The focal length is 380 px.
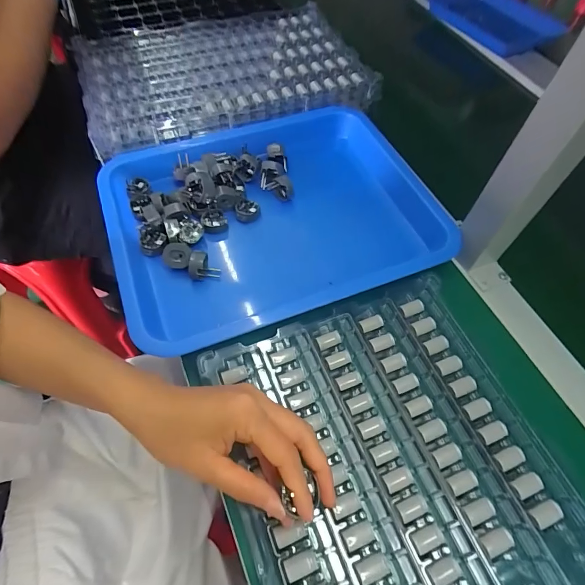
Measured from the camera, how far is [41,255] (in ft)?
2.233

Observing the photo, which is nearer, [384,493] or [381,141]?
[384,493]

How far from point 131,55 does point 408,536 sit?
0.643 metres

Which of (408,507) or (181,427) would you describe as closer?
(181,427)

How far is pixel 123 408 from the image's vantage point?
0.831ft

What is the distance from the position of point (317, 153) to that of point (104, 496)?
0.465 metres

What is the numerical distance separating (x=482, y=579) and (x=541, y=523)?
0.191 feet

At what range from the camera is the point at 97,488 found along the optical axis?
14.60 inches

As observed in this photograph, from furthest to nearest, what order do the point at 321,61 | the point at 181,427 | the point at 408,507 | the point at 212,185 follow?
the point at 321,61 > the point at 212,185 > the point at 408,507 > the point at 181,427

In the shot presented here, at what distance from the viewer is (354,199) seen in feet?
1.704

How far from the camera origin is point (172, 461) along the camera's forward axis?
238 millimetres

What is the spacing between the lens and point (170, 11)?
2.085 ft

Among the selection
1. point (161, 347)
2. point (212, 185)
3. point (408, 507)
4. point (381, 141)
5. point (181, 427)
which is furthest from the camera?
point (381, 141)

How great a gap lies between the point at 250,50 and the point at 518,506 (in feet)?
2.034

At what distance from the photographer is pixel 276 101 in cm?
48.1

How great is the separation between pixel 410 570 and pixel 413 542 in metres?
0.016

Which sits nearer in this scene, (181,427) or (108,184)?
(181,427)

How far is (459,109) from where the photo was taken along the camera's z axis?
104.3 centimetres

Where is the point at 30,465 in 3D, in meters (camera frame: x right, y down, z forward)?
(-0.194, 0.129, 0.281)

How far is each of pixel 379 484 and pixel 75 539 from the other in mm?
262

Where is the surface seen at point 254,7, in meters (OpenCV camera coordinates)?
(-0.064, -0.476, 0.632)

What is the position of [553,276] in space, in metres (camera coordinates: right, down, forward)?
(0.411, -0.025, 0.595)

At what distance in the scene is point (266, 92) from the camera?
48.5 cm
